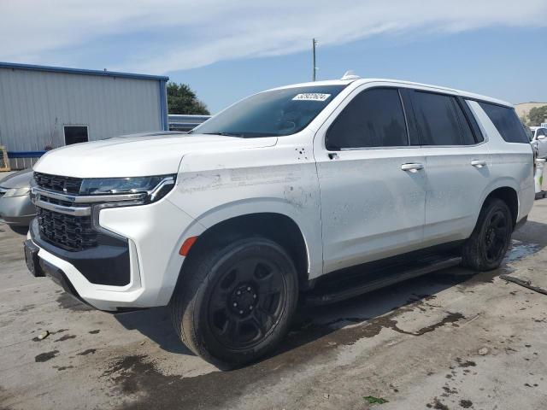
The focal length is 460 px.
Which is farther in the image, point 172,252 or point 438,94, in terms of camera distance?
point 438,94

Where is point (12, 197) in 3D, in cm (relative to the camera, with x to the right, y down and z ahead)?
(-372, -10, 659)

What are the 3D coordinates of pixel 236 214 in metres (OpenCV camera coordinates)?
(-0.22, 0.06, 2.76)

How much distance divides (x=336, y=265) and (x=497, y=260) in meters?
2.71

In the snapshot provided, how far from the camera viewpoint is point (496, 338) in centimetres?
344

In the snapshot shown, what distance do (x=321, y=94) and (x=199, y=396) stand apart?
233cm

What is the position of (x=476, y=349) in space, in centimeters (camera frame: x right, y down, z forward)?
(142, 102, 325)

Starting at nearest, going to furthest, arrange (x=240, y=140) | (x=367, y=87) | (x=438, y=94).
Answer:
(x=240, y=140), (x=367, y=87), (x=438, y=94)

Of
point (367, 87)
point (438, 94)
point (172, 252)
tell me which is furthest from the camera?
point (438, 94)

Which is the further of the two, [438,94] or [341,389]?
[438,94]

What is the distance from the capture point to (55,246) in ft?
9.61

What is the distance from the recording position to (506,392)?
107 inches

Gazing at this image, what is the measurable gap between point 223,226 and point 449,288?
2758mm

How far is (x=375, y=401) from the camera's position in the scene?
2611 mm

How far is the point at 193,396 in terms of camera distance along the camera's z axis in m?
2.67

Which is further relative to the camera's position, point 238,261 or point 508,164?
point 508,164

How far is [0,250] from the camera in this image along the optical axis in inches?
247

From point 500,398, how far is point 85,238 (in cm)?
254

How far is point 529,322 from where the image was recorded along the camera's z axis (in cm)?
375

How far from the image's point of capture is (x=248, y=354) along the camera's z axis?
9.84ft

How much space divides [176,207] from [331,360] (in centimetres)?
148

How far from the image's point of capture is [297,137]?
123 inches

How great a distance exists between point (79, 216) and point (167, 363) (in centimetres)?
116
